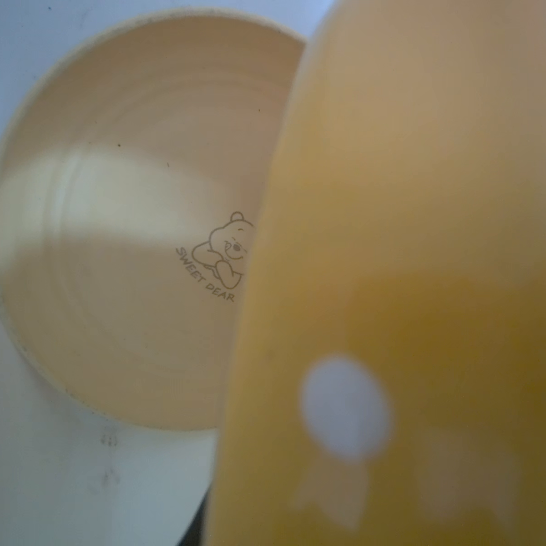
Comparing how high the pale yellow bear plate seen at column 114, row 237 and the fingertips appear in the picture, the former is higher.
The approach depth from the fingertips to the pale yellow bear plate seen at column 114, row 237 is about 8 cm.
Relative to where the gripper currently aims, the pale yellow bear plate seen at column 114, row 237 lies 8 cm to the left and 3 cm up.
